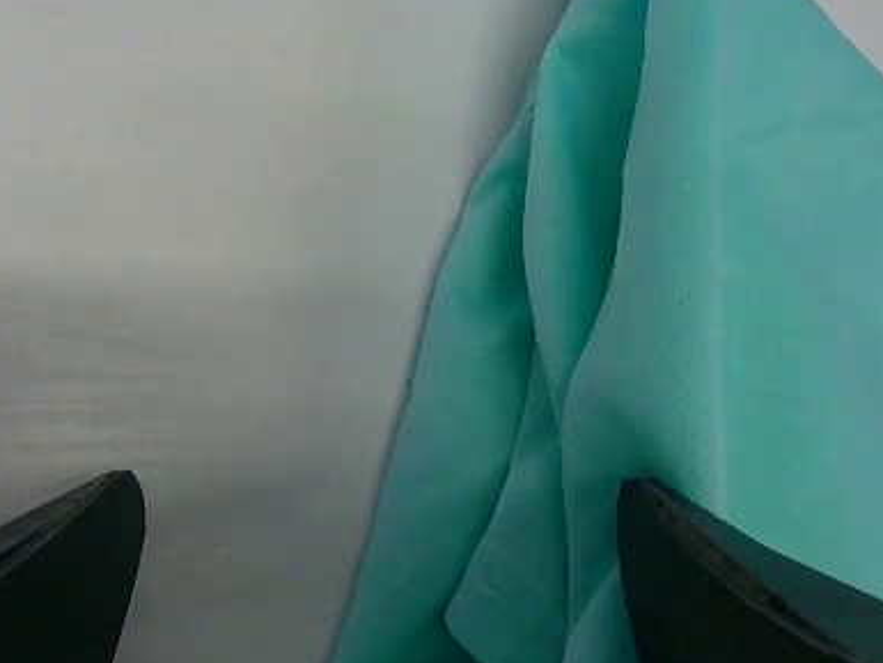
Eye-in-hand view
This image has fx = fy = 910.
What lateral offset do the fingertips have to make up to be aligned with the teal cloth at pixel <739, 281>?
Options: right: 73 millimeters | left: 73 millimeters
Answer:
right: 73 millimeters
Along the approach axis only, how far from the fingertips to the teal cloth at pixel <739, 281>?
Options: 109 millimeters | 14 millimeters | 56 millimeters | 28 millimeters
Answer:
56 millimeters
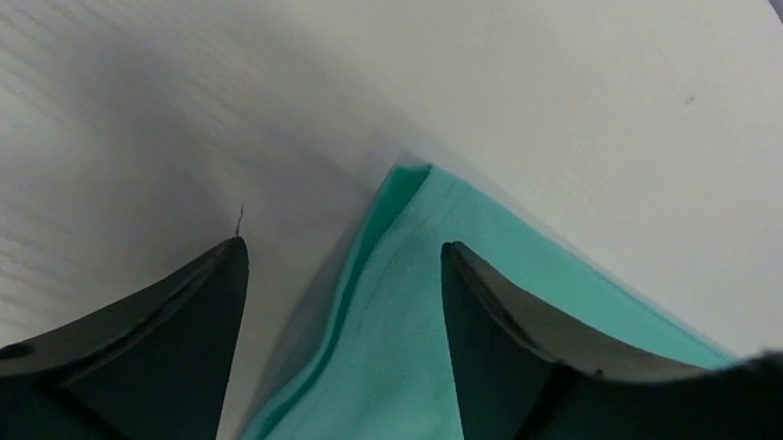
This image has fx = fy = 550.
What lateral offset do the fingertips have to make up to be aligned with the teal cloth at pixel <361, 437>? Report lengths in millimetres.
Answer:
Right: 5 millimeters
